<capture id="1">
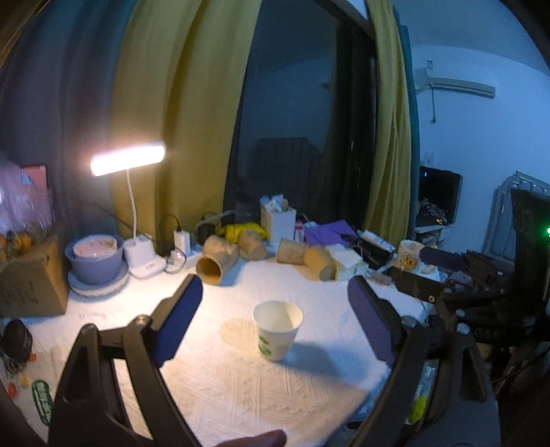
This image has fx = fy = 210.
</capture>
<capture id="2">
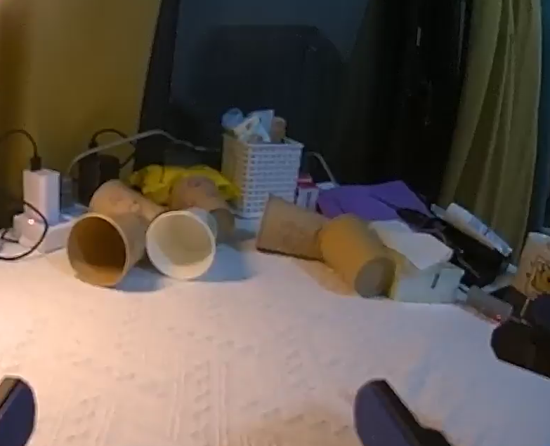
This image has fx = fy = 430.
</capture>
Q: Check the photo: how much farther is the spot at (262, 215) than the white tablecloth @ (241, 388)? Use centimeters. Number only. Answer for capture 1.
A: 50.4
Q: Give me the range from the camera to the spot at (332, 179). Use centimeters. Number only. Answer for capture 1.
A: 128.9
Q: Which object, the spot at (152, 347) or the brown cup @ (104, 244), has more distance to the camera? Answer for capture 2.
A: brown cup @ (104, 244)
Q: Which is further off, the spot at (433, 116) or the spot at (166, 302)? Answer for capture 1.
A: spot at (433, 116)
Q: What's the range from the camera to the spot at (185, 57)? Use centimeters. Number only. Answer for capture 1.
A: 39.1
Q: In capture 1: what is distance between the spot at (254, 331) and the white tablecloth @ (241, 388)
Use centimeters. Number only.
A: 12.3
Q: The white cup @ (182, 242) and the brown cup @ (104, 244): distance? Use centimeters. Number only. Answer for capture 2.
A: 8.3
